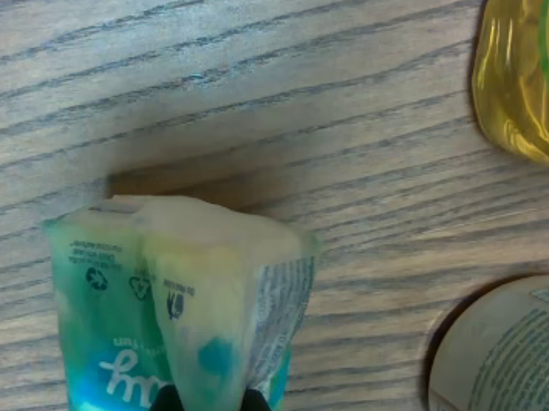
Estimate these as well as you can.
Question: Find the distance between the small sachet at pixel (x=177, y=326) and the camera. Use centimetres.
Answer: Roughly 8.0 centimetres.

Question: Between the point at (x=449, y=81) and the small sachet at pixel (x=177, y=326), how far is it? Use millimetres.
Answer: Roughly 104 millimetres.

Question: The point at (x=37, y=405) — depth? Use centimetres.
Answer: Roughly 13.6 centimetres.

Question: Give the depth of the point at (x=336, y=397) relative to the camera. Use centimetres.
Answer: Roughly 15.1 centimetres.

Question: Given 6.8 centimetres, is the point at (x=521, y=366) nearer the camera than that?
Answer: No.

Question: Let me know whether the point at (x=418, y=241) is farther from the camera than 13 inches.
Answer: No.

